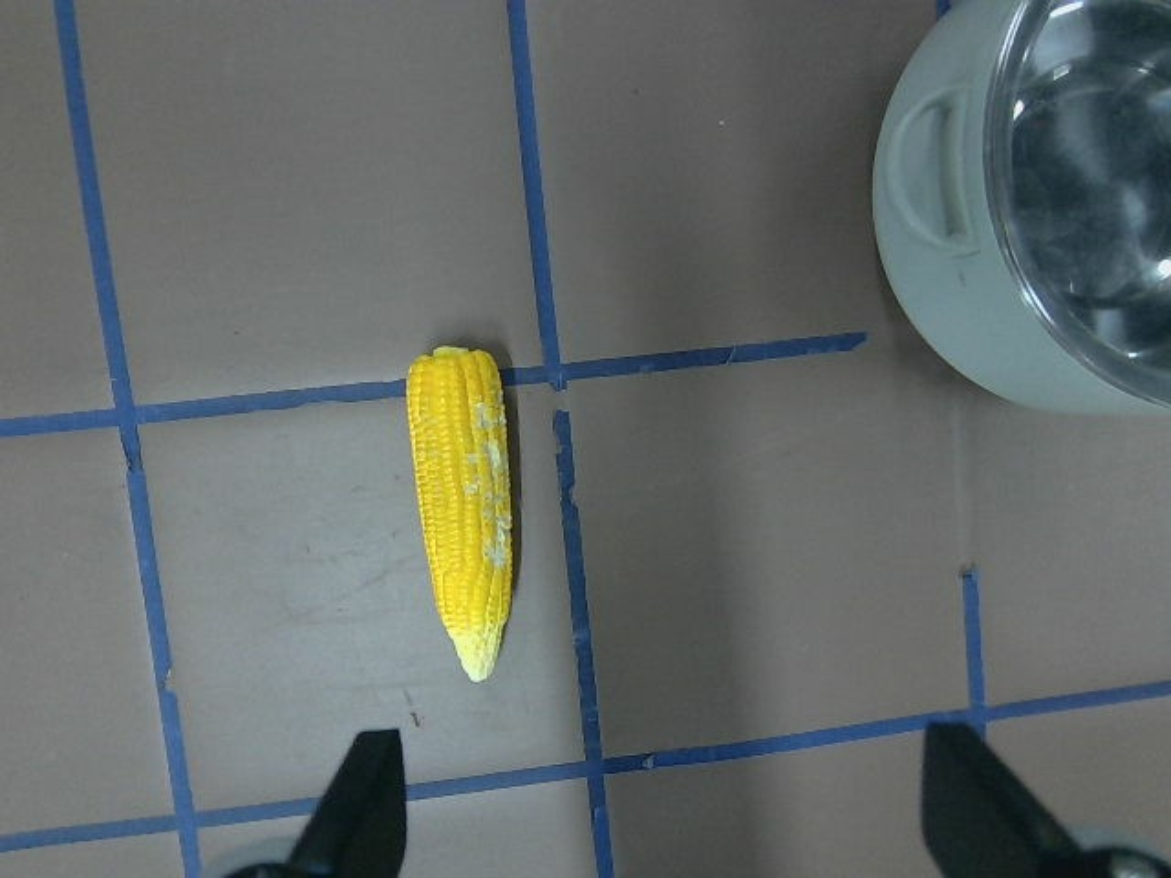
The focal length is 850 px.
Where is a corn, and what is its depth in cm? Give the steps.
Pixel: (452, 385)
Opposite edges: (450, 349), (478, 681)
Span in the image = sqrt((478 - 450)^2 + (681 - 349)^2) = 333 px
Actual span ≈ 18.8 cm
Depth = focal length * actual span / span in the image = 850 * 18.8 / 333 = 48.0 cm
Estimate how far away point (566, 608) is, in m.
0.508
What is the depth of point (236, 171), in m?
0.469
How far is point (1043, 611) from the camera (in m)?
0.530
